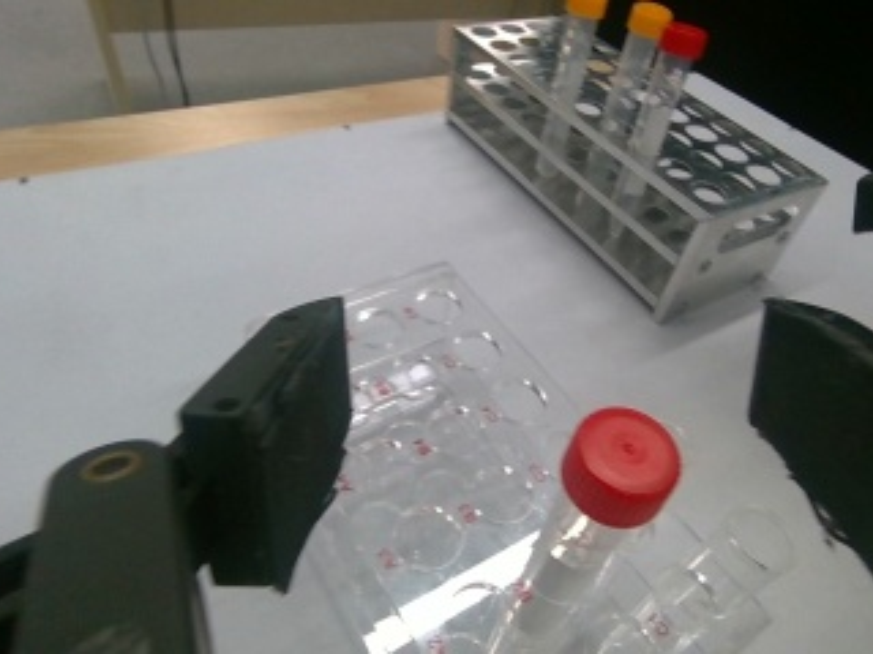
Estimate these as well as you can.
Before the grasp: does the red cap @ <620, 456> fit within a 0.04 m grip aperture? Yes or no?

Yes

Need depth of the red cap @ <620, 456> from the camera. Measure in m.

0.108 m

